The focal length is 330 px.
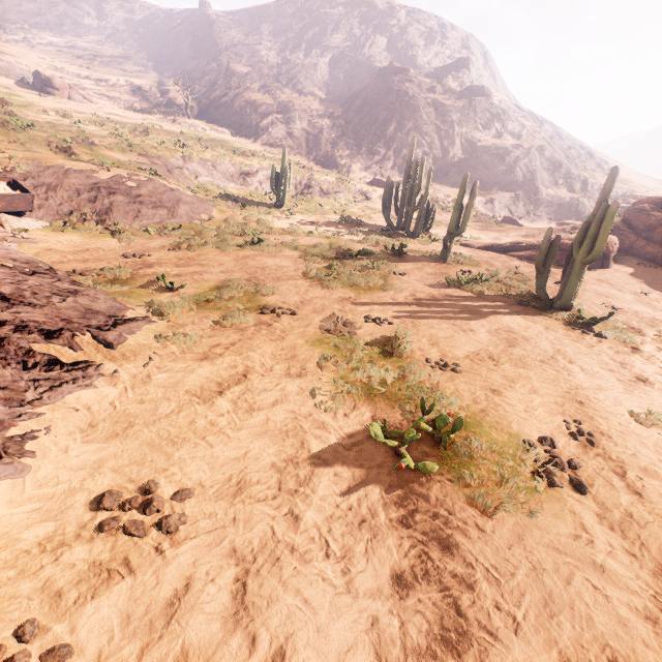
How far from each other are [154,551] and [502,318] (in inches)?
349

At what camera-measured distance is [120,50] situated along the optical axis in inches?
2913

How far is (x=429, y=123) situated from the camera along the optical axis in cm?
5084

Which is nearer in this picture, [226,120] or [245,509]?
[245,509]

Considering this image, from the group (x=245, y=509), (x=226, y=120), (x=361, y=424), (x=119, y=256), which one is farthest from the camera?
(x=226, y=120)

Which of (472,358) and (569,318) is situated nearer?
(472,358)

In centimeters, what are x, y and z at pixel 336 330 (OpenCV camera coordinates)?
(12, -1, 673)

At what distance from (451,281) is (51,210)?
1509cm

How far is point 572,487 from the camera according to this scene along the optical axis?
12.5 feet

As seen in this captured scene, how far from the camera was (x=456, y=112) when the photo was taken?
52.4 m

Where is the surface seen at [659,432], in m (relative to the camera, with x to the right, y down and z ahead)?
(4.90, 1.52, 4.93)

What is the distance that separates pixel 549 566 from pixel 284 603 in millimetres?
2352

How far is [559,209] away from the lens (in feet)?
136

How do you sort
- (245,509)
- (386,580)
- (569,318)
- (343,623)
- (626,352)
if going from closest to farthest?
(343,623) < (386,580) < (245,509) < (626,352) < (569,318)

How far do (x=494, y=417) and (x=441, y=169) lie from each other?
5052 centimetres

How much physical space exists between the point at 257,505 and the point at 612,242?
1947cm

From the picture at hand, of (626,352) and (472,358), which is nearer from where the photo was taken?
(472,358)

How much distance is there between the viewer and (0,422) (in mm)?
3316

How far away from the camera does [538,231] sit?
2534 cm

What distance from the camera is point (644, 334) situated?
28.9ft

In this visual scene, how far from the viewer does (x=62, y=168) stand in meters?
13.5

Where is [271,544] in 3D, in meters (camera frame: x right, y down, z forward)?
(-0.52, 1.87, 2.89)

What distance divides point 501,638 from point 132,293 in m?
8.52
